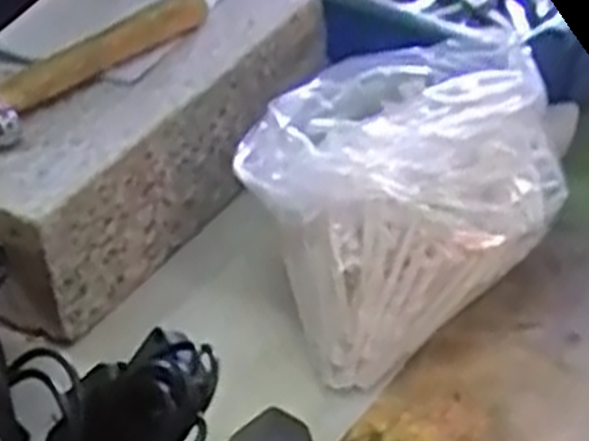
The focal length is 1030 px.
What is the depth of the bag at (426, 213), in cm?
49.3
